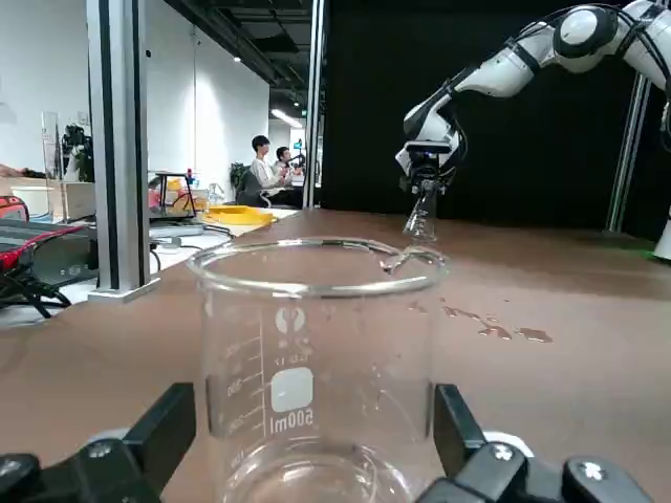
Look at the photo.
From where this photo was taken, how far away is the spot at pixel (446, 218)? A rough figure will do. 62 in
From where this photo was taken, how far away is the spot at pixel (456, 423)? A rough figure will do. 4 in
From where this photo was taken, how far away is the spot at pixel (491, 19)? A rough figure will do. 56 in
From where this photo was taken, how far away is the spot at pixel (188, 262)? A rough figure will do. 25 in
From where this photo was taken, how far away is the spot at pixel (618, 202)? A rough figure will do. 58 in
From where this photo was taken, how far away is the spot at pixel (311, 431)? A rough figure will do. 6 in
